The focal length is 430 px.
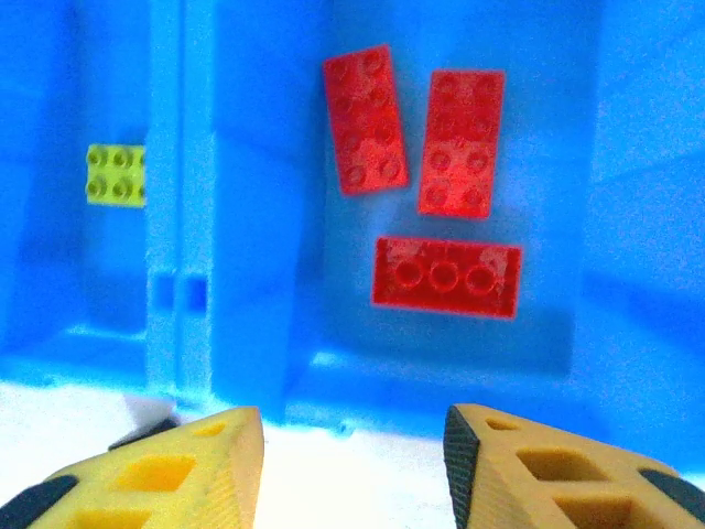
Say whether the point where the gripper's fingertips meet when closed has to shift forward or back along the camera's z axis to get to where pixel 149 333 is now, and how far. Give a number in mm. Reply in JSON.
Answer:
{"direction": "forward", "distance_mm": 37}

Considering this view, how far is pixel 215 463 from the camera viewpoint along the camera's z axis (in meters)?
0.066

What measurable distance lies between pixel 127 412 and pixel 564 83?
306 millimetres

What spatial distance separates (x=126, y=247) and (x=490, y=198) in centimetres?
20.6

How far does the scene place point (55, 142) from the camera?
24.1cm

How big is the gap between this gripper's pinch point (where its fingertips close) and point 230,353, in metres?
0.061

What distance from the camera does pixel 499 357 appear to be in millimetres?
215

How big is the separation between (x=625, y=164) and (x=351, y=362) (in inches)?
5.94

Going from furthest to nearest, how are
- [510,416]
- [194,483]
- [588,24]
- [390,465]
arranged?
[390,465] > [588,24] > [510,416] > [194,483]

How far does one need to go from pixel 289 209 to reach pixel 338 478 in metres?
0.158

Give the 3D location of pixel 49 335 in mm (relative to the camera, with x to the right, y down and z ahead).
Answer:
(-170, 40, 244)

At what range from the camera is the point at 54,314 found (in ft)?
0.809

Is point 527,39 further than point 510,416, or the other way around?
point 527,39

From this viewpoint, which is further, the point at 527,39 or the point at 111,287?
the point at 111,287

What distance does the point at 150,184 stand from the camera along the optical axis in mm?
124

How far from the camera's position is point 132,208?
0.831 ft

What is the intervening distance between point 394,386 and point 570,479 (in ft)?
0.449

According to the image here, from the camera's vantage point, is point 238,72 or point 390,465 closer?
point 238,72

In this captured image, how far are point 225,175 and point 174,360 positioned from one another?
57 millimetres

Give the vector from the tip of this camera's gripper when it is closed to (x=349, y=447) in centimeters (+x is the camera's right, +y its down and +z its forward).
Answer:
(0.0, 6.6, 14.7)

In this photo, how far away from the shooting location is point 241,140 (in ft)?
0.449

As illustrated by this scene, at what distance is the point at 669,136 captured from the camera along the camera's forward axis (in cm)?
13.4

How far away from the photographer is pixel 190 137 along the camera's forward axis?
122mm

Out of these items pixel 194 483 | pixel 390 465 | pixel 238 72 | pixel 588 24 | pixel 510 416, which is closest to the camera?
pixel 194 483

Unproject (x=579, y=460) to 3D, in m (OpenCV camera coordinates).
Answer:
(0.037, 0.031, 0.068)

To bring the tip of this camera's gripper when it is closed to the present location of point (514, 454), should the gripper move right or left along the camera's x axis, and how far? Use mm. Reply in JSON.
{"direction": "right", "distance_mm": 25}

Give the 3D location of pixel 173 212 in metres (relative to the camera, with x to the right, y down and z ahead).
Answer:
(-0.050, -0.015, 0.124)
